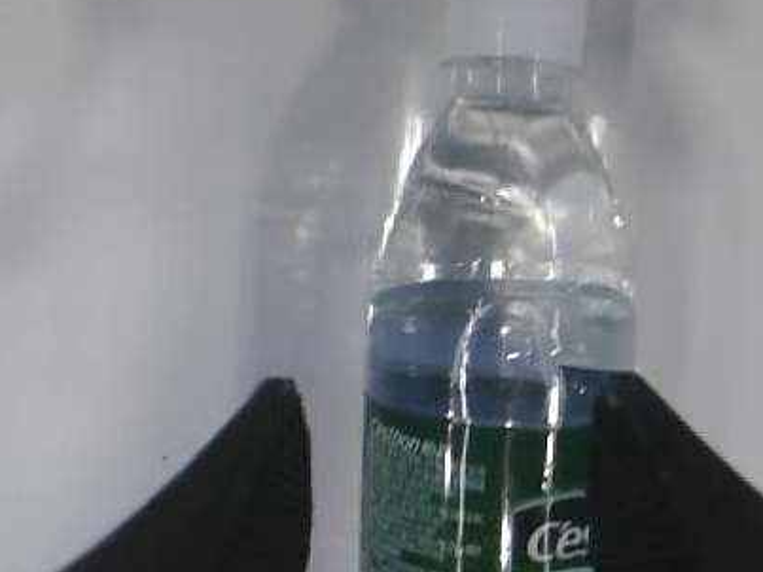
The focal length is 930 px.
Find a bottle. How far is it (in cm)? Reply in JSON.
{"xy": [502, 319], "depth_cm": 19.2}
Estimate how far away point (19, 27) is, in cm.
24.0
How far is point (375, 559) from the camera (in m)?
0.202
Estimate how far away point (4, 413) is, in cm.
24.9
